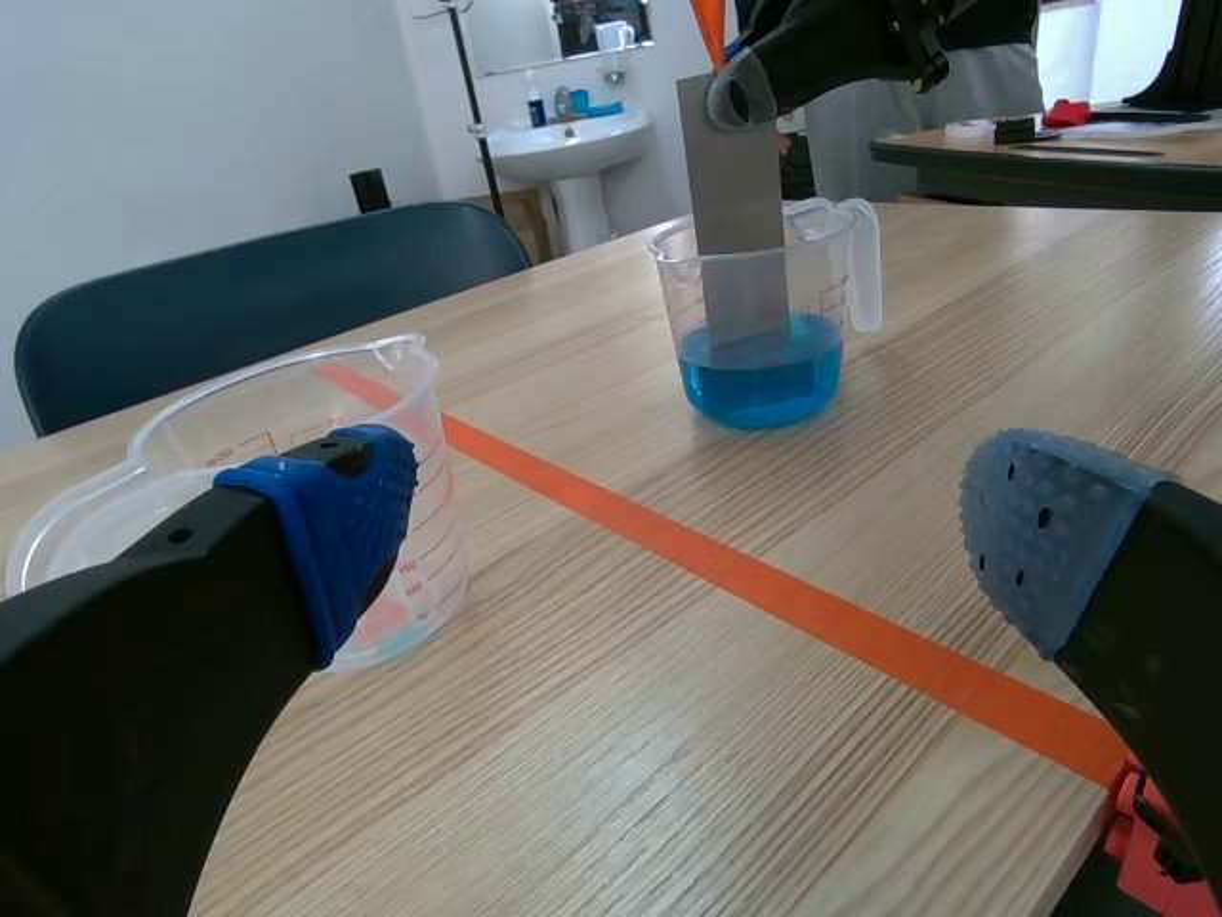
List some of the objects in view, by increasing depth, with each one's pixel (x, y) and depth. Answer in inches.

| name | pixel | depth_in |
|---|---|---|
| red object | [1131, 837] | 6.5 |
| orange tape strip | [1058, 730] | 7.3 |
| clear plastic measuring cup | [272, 407] | 10.5 |
| clear plastic measuring cup | [758, 335] | 12.6 |
| dark blue chair | [102, 346] | 23.2 |
| red object | [1064, 113] | 37.8 |
| white sink | [571, 157] | 91.4 |
| soap bottle | [535, 106] | 99.7 |

